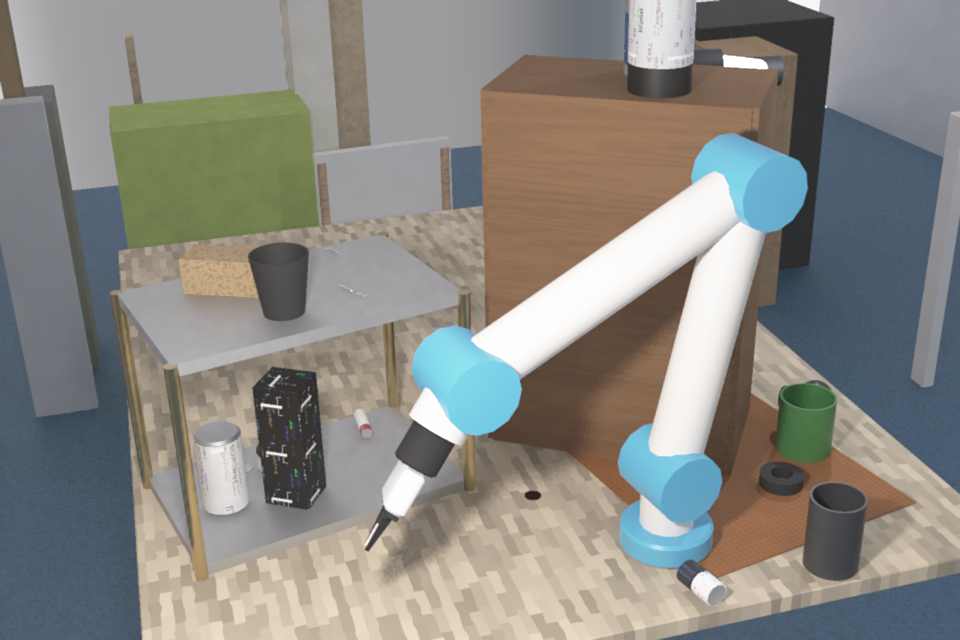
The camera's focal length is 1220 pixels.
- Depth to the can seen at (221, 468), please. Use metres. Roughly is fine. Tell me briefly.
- It's roughly 1.7 m from the lens.
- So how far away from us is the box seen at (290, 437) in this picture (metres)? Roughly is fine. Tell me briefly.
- It's 1.7 m away.
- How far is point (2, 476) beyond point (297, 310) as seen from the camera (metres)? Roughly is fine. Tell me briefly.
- Point (2, 476) is farther by 2.0 m.
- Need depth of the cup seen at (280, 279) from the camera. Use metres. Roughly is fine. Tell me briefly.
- 1.6 m, roughly.
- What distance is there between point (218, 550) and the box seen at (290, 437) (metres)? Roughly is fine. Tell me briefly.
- Close to 0.2 m.
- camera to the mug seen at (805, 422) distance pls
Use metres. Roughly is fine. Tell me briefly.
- The depth is 1.8 m.
